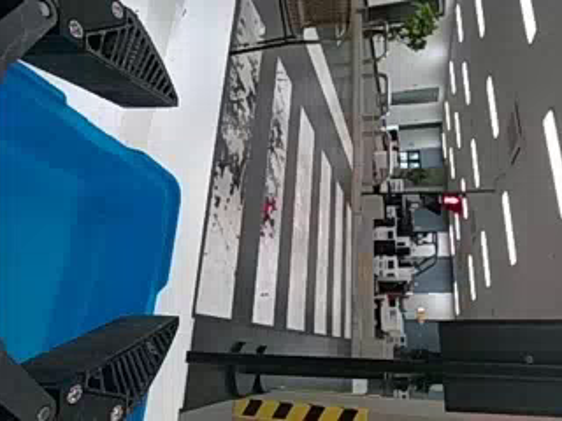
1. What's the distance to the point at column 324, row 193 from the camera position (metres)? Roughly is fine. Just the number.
4.70
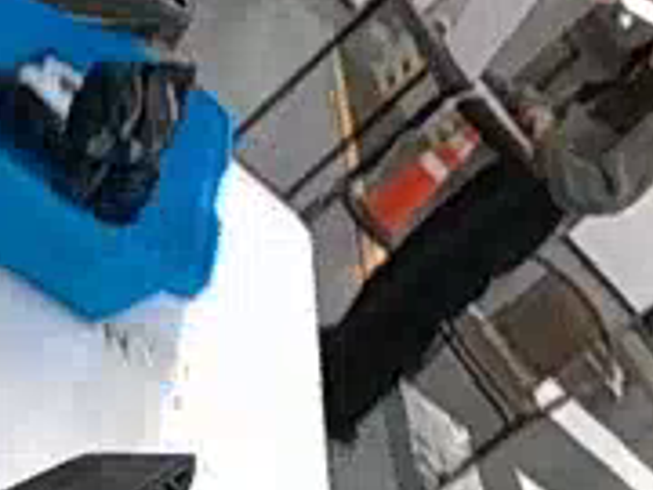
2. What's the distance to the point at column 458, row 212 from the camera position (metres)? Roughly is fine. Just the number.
2.18
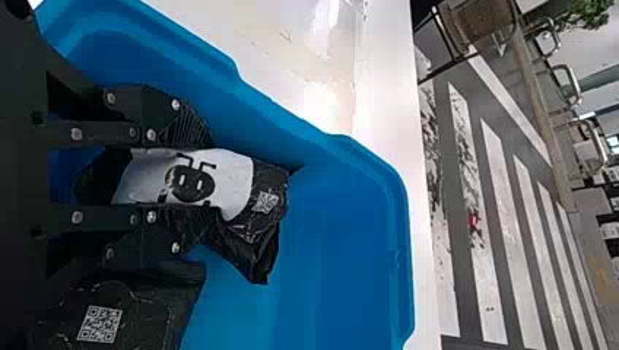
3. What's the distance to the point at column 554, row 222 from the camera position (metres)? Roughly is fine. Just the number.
3.62
